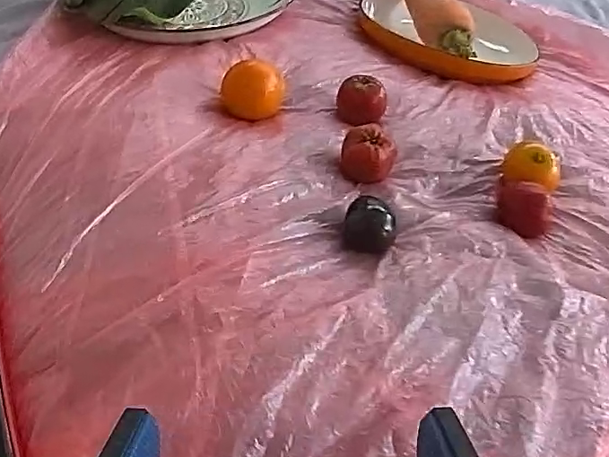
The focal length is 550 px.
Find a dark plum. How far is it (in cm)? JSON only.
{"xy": [369, 224], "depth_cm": 25.9}
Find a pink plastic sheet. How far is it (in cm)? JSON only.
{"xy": [245, 336], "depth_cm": 21.5}
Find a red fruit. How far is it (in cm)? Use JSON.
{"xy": [523, 207], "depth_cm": 28.7}
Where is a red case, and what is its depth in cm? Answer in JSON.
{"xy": [3, 360], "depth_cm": 19.9}
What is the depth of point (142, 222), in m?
0.25
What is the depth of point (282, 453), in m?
0.19
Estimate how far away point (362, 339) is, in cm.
22.1
